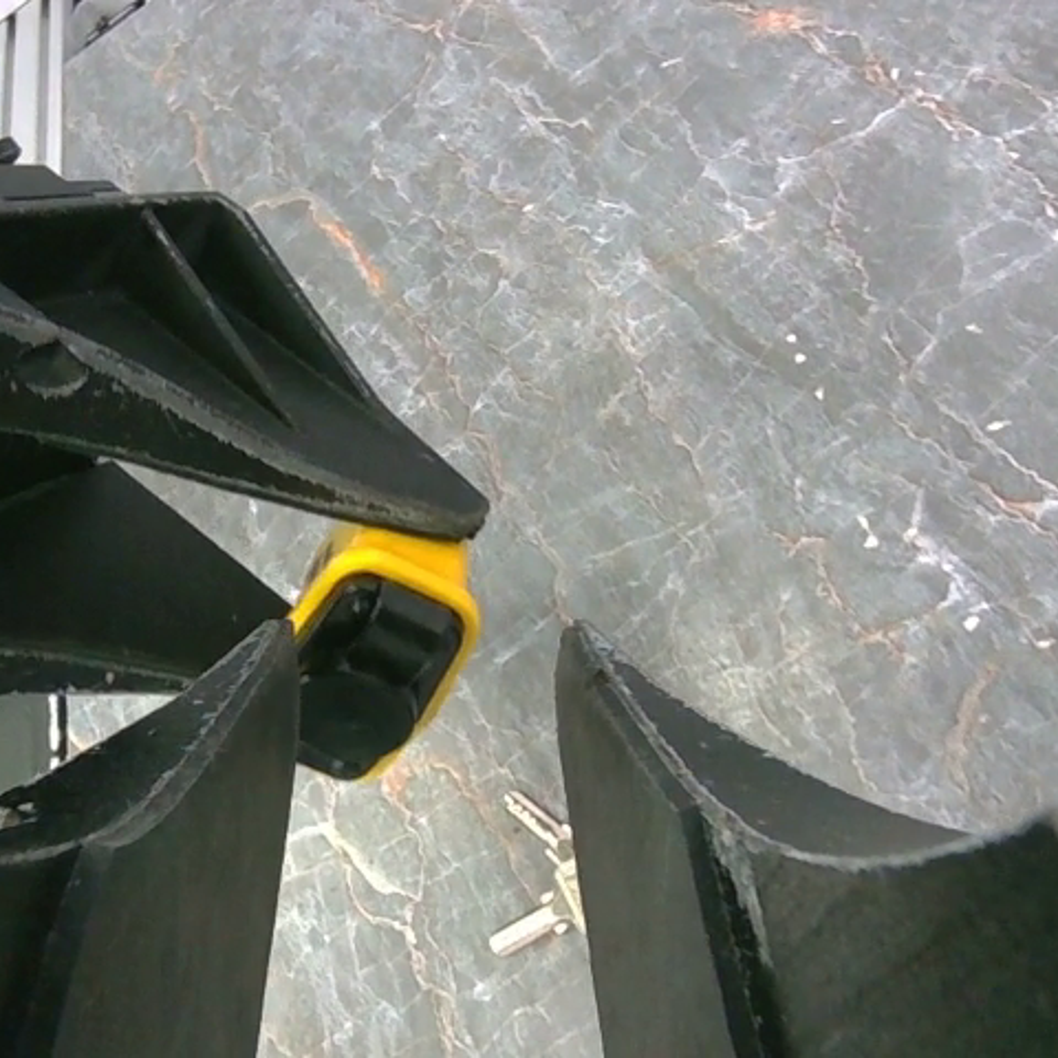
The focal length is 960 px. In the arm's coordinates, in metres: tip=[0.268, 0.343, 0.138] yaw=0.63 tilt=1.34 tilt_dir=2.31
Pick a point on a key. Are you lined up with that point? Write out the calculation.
Key: pixel (541, 924)
Where the gripper would land, going straight down: (427, 640)
Gap right in the picture ≈ -0.030 m (measured parallel to the ground, though from here the point appears right of the landing spot)
Gap up in the picture ≈ -0.038 m
Picture right, in the arm's axes = (cos(yaw), sin(yaw)) = (cos(0.63), sin(0.63)) = (0.808, 0.589)
Picture up, in the arm's axes = (-sin(yaw), cos(yaw)) = (-0.589, 0.808)
Move = gap right × picture right + gap up × picture up = -0.030 × (0.808, 0.589) + (-0.038) × (-0.589, 0.808) = (-0.002, -0.048) m
New position = tip + move = (0.268, 0.343) + (-0.002, -0.048) = (0.266, 0.295) m
Length of the move = √((-0.002)² + (-0.048)²) = 0.048 m
Lined up (within 0.02 m)? 0.048 ≥ 0.02, so no
